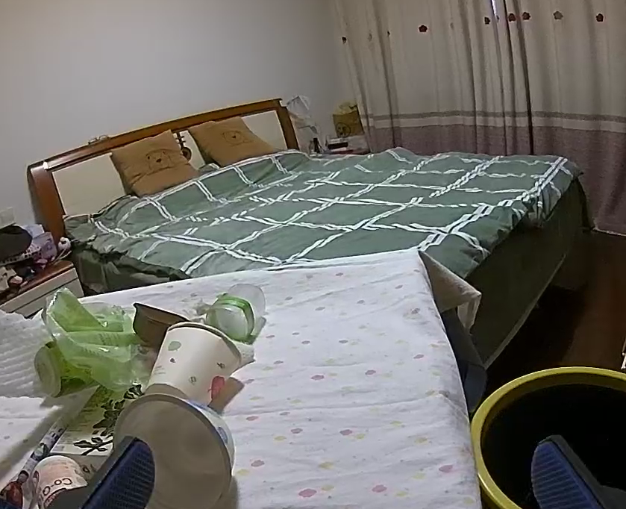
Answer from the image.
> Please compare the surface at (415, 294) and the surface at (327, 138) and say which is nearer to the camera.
the surface at (415, 294)
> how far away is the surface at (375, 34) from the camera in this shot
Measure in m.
approximately 3.35 m
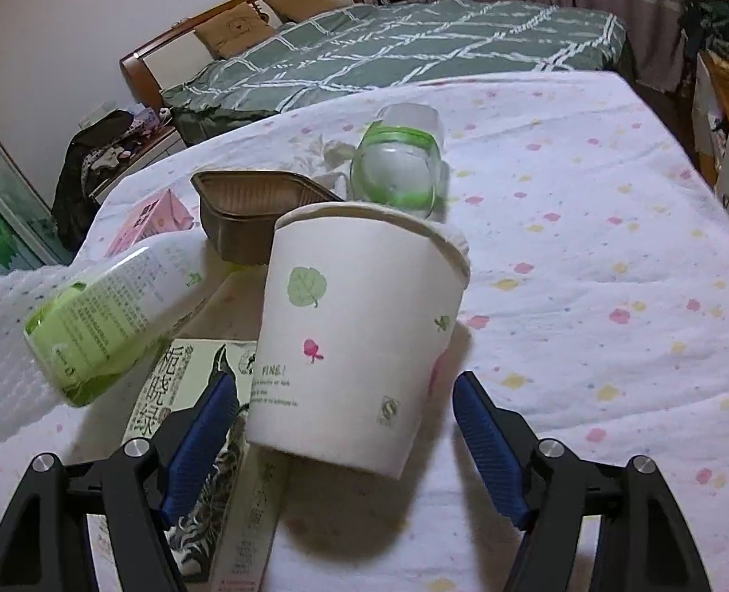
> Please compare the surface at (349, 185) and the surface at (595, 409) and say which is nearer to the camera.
the surface at (595, 409)
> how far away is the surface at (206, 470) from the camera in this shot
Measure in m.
approximately 0.08 m
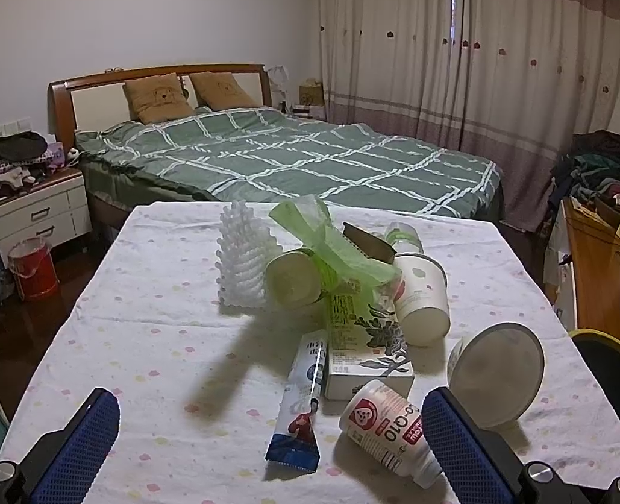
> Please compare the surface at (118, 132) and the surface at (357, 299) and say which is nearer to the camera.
the surface at (357, 299)
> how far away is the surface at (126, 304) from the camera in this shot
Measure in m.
approximately 0.38 m
